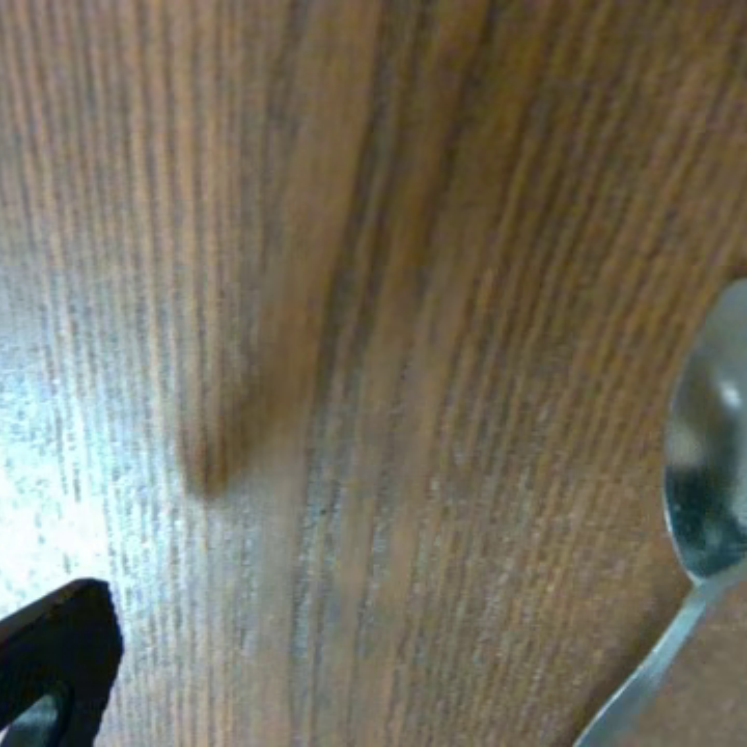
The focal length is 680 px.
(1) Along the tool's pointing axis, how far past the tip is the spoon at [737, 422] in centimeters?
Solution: 1.7
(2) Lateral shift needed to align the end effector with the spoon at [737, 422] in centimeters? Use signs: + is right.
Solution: 4.5
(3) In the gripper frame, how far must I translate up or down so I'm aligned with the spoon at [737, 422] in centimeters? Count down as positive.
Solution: -2.1
